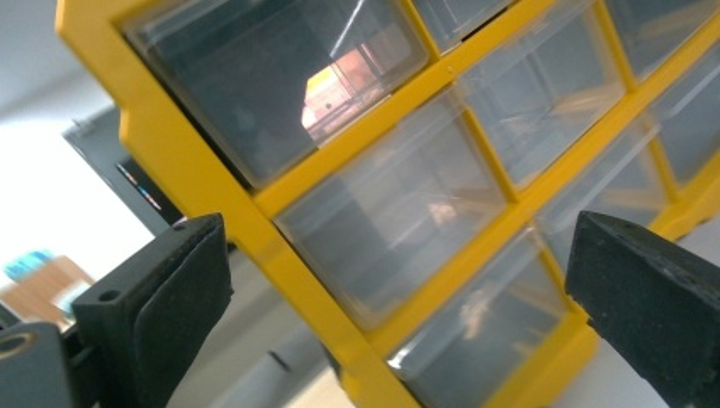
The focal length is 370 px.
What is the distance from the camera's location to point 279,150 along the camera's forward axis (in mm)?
172

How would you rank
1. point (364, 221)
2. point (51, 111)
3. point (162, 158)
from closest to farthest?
point (162, 158)
point (364, 221)
point (51, 111)

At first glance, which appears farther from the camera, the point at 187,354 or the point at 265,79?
the point at 265,79

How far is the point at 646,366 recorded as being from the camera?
73 millimetres

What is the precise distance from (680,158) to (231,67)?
326mm

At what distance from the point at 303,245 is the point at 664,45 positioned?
285 mm

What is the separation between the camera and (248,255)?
0.530ft

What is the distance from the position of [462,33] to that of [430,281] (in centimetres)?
13.5

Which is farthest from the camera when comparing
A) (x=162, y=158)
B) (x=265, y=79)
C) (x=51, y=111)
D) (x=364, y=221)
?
(x=51, y=111)

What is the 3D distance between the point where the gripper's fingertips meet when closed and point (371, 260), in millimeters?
83

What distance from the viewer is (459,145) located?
206 mm

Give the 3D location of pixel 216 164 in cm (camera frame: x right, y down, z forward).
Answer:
(-6.0, -1.7, 15.3)

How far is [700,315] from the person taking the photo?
62 millimetres

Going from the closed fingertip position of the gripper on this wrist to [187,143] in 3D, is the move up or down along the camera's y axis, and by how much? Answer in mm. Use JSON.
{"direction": "up", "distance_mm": 32}

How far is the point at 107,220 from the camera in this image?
207.4cm

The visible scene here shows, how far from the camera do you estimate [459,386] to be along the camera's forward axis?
0.742ft

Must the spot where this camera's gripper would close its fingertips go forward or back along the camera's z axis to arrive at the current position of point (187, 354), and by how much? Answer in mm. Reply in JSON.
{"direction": "back", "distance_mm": 38}

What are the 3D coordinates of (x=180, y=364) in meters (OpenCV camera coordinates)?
(-0.036, 0.032, 0.073)

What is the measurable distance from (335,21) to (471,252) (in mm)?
140

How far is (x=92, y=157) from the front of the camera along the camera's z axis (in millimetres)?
1992

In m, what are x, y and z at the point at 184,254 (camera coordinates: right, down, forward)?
(-0.037, 0.010, 0.077)

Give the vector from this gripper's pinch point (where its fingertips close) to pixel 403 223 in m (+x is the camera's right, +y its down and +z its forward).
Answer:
(0.014, 0.003, 0.085)

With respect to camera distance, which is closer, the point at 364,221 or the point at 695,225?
the point at 364,221

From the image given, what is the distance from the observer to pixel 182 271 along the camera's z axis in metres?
0.073

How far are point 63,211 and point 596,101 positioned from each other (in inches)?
98.67

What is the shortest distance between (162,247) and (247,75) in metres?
0.112
